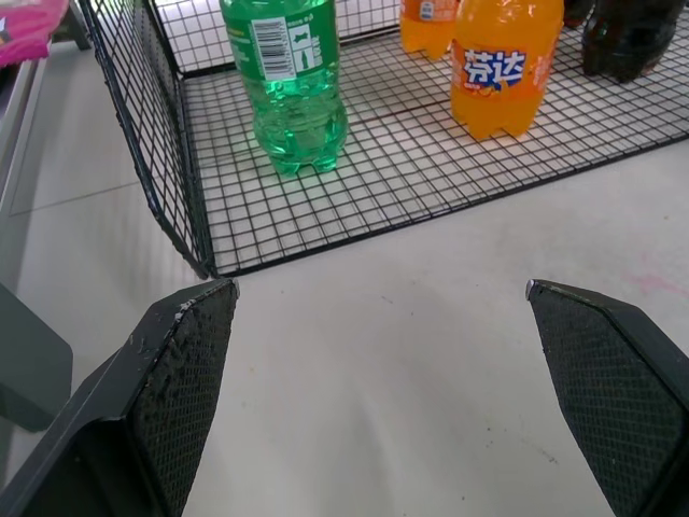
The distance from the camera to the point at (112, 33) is 188 mm.
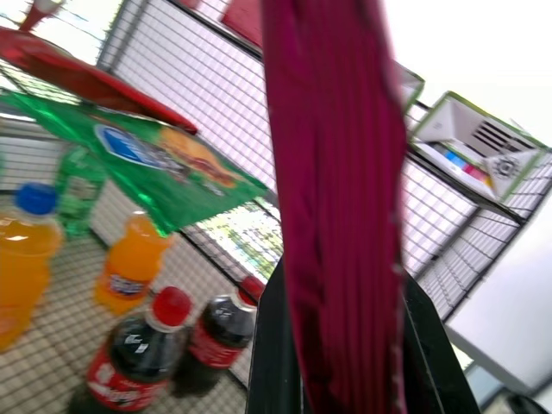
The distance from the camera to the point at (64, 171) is 449 mm.
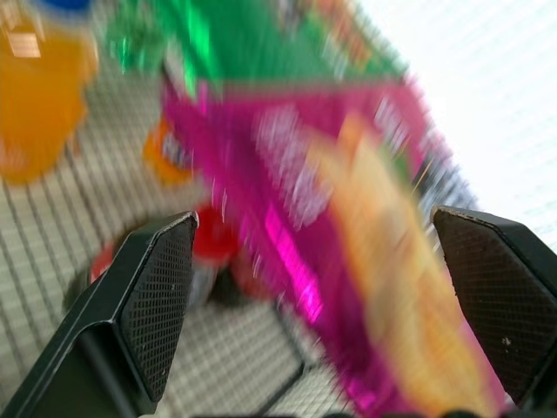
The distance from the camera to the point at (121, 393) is 64 mm.
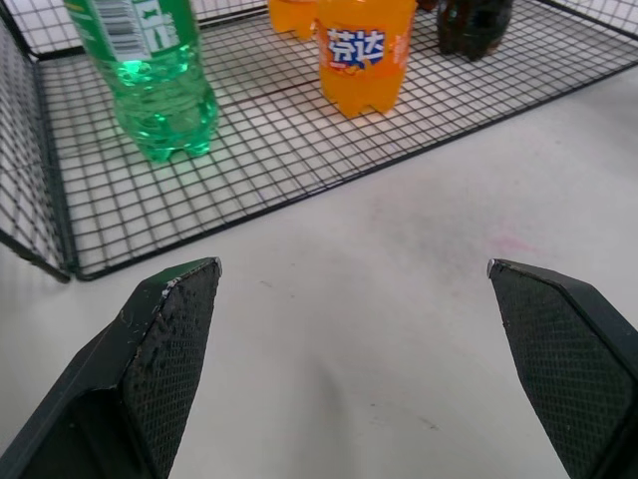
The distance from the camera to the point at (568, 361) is 71 mm.
